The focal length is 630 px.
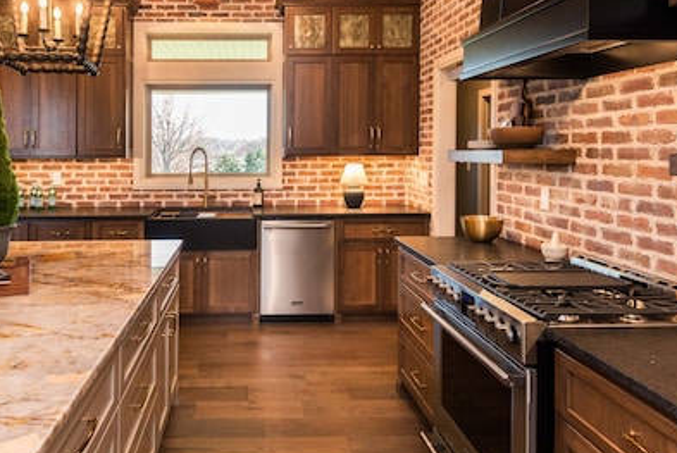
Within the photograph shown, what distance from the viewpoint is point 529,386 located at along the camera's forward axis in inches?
71.2

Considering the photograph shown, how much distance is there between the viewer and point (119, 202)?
558 centimetres

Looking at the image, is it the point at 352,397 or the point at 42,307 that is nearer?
the point at 42,307

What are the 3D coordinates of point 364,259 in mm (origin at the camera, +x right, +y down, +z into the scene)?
(201, 274, 5300)

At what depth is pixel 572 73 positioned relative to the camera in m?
2.88

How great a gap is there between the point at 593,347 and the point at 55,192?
4.99 meters

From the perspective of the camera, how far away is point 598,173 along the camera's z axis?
110 inches

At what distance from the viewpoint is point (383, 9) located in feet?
17.9

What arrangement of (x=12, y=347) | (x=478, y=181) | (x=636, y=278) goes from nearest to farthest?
(x=12, y=347)
(x=636, y=278)
(x=478, y=181)

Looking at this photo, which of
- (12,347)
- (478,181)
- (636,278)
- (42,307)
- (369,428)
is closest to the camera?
(12,347)

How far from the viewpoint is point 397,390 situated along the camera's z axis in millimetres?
3748

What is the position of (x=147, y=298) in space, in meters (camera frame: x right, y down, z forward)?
(-0.68, 0.26, 2.16)

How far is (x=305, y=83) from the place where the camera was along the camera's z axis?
544 centimetres

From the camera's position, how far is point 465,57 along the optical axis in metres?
2.92

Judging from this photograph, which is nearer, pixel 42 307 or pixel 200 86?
pixel 42 307

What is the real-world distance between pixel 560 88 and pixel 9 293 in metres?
2.58

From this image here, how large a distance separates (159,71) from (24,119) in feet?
4.08

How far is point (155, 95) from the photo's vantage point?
5.65 meters

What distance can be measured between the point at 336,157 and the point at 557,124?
2.91 m

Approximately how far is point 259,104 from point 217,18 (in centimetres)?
85

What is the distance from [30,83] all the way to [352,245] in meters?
3.03

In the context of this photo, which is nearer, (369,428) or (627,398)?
(627,398)

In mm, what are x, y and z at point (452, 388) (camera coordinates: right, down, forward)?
(436, 634, 2524)
